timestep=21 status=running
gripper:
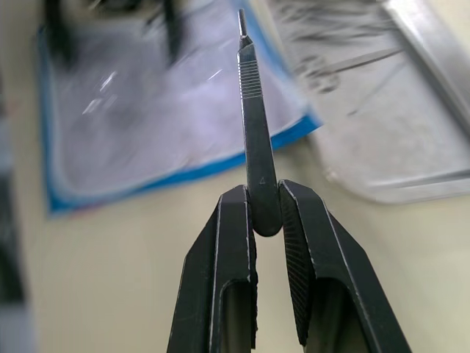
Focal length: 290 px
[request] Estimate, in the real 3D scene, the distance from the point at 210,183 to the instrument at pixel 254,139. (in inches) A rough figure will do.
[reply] approx 4 in
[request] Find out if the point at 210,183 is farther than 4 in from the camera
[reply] Yes
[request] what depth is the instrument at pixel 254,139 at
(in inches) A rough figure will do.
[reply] 4 in, roughly.
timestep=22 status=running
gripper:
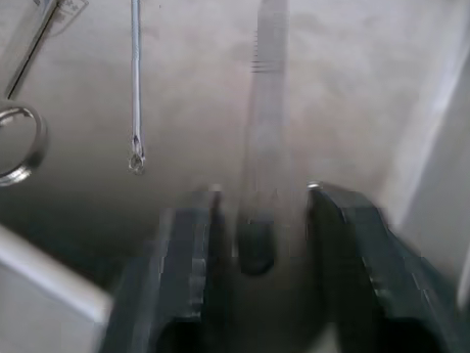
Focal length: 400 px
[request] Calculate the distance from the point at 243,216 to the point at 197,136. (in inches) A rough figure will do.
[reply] Somewhere around 1 in.
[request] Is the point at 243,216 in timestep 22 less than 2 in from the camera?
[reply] No
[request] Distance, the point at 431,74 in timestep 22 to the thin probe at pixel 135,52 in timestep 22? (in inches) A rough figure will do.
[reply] They're about 4 in apart.
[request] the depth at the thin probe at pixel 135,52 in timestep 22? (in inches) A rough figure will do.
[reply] Roughly 5 in.
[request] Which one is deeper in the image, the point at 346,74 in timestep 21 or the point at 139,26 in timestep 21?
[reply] That's the point at 346,74 in timestep 21.
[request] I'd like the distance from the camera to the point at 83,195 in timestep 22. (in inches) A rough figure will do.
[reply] Looks like 4 in.
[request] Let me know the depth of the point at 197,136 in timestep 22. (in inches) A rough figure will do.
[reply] Estimated at 4 in.
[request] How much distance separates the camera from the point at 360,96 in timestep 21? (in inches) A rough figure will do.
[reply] Maybe 11 in.
